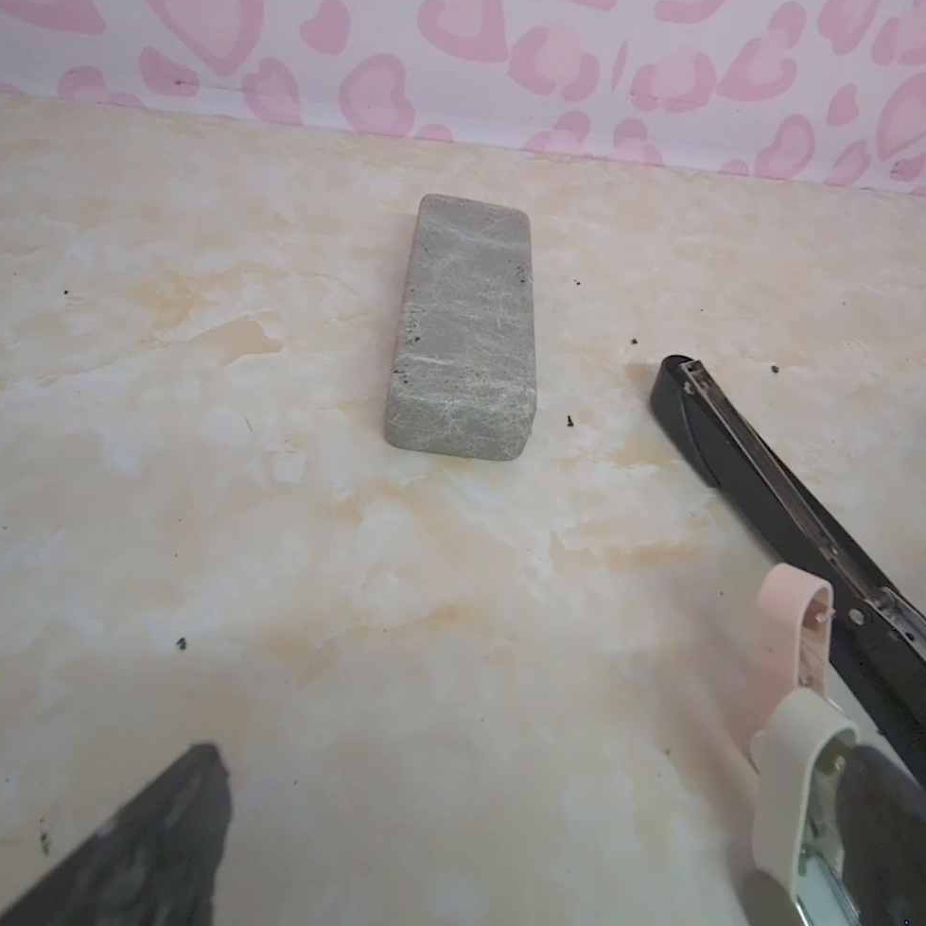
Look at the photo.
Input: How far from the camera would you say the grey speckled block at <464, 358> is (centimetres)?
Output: Approximately 28.9 cm.
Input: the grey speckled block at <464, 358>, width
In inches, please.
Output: Approximately 2.5 in.
